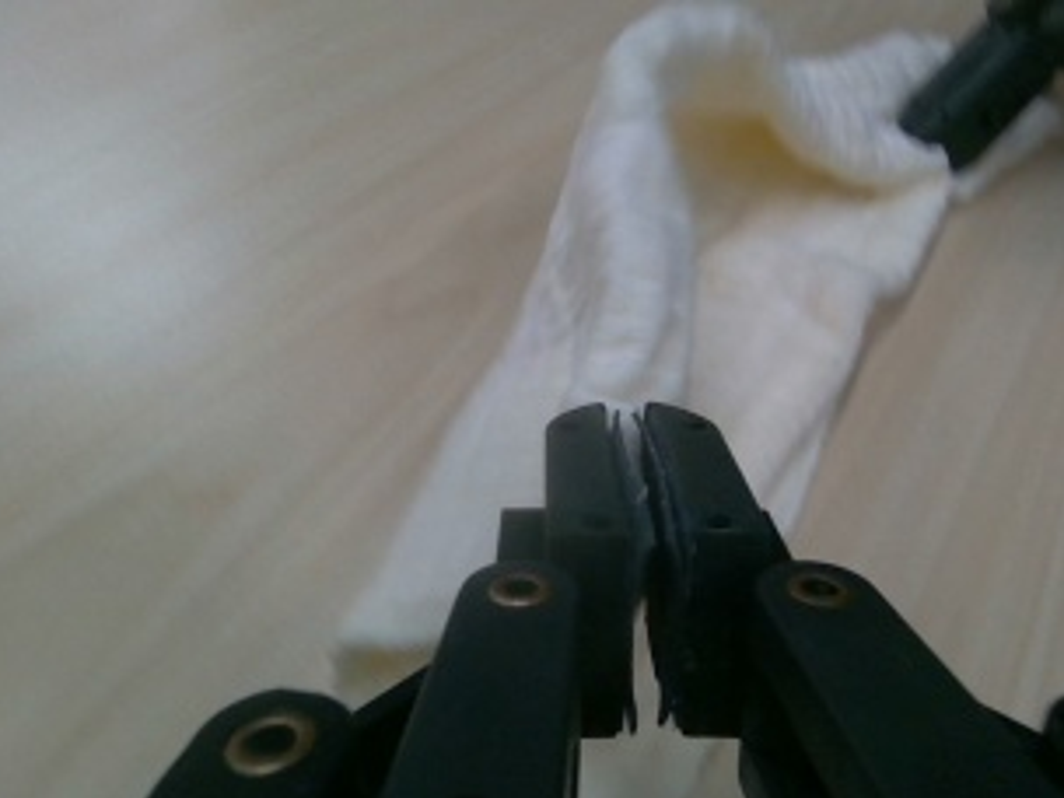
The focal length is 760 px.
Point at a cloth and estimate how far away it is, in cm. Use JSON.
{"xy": [750, 211], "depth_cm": 22.6}
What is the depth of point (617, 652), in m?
0.076
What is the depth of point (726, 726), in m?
0.078
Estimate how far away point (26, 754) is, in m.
0.134
